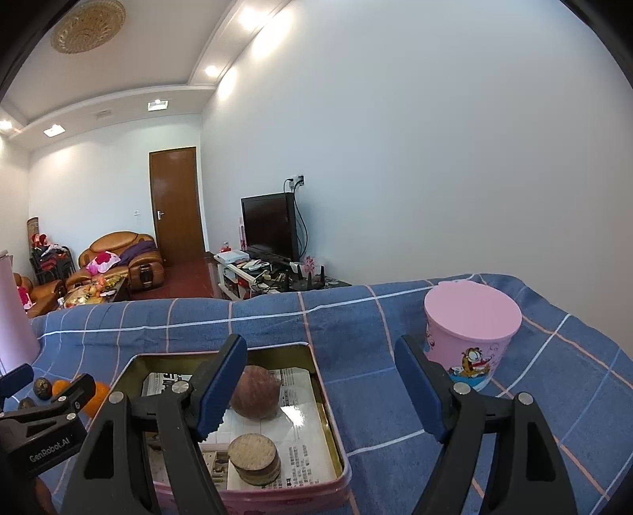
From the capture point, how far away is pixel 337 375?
0.244m

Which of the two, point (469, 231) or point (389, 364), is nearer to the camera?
point (389, 364)

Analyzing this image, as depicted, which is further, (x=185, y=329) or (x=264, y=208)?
(x=264, y=208)

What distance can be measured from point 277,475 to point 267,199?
1688 mm

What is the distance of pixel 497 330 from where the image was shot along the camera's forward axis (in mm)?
159

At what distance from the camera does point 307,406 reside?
202mm

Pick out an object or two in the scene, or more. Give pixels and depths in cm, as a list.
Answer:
- pink tub [471,337]: 16.0 cm

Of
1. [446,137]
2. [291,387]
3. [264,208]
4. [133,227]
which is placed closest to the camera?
[291,387]

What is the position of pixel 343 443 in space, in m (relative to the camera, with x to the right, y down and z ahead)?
(0.020, 0.138, 0.162)

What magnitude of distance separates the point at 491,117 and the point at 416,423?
0.959 m

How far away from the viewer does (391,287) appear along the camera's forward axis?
309 mm

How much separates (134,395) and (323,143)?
4.817 feet

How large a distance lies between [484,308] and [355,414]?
0.510 ft

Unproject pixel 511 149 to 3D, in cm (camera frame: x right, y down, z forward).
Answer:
(66.5, -42.7, 56.1)

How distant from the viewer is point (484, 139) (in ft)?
2.074

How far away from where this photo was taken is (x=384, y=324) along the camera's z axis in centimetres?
27.5

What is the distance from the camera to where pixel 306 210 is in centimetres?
156.5

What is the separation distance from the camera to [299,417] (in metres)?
0.190
